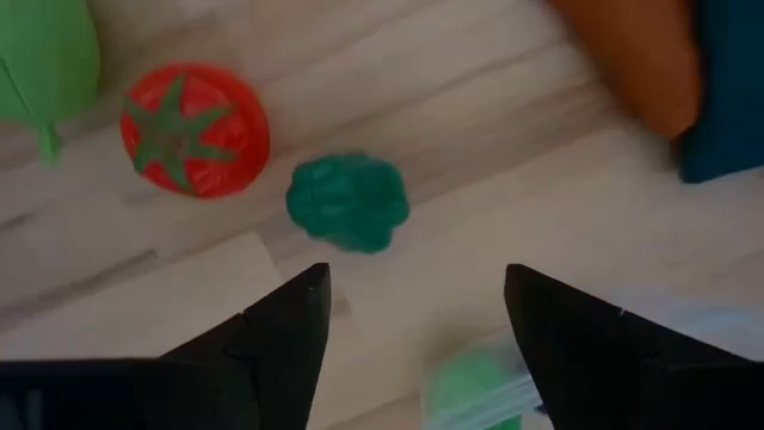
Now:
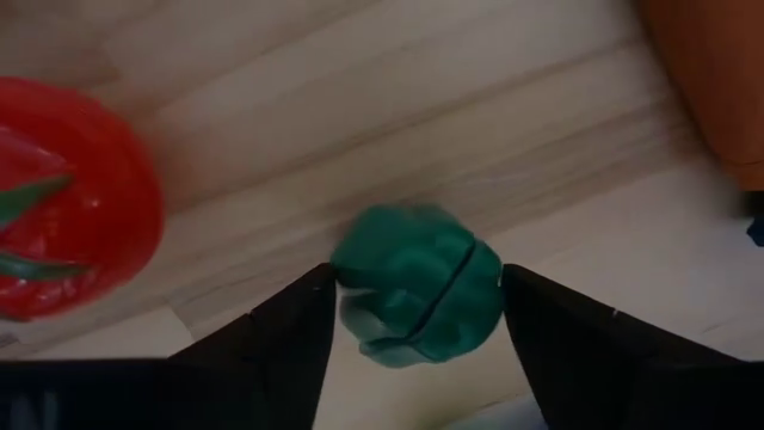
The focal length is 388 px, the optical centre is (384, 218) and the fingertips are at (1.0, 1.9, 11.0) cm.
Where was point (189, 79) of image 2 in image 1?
[284, 70]
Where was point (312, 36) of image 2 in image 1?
[355, 44]
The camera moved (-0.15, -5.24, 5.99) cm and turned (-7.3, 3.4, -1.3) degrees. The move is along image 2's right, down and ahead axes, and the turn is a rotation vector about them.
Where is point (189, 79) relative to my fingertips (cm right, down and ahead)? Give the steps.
In image 1: (284, 70)
Lens distortion: small
With the camera's turn undone = (284, 70) rotated by (7.3, -3.4, 1.3) degrees = (256, 4)
Disparity in y = 4 − 79 = -75 px
Pixels from centre = 4 − 218 = -214 px
Depth = (focal length × move down − pixels from centre × move ahead) ÷ disparity = (388 × (-5.24) − (-214) × 5.99) ÷ (-75) = (-2033.12 − (-1281.86)) ÷ (-75) = -751.26 ÷ (-75) = 10.0 cm
Right of the camera = (x − centre x) × depth ÷ focal length = (189 − 384) × 10.0 ÷ 388 = -5.0 cm
Down from the camera = (y − centre y) × depth ÷ focal length = (79 − 218) × 10.0 ÷ 388 = -3.6 cm
Offset = (right, down, depth) − fingertips = (-5.0, -3.6, 10.0) − (1.0, 1.9, 11.0) = (-6.0, -5.5, -1.0) cm
Is that point where the fingertips would close? no
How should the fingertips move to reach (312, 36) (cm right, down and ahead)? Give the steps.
In image 1: (355, 44)
Lens distortion: small
With the camera's turn undone = (355, 44) rotated by (7.3, -3.4, 1.3) degrees = (334, -22)
Disparity in y = -22 − 36 = -58 px
Pixels from centre = -22 − 218 = -240 px
Depth = (focal length × move down − pixels from centre × move ahead) ÷ disparity = (388 × (-5.24) − (-240) × 5.99) ÷ (-58) = (-2033.12 − (-1437.6)) ÷ (-58) = -595.52 ÷ (-58) = 10.3 cm
Right of the camera = (x − centre x) × depth ÷ focal length = (312 − 384) × 10.3 ÷ 388 = -1.9 cm
Down from the camera = (y − centre y) × depth ÷ focal length = (36 − 218) × 10.3 ÷ 388 = -4.8 cm
Offset = (right, down, depth) − fingertips = (-1.9, -4.8, 10.3) − (1.0, 1.9, 11.0) = (-2.9, -6.7, -0.7) cm
Is that point where the fingertips would close? no
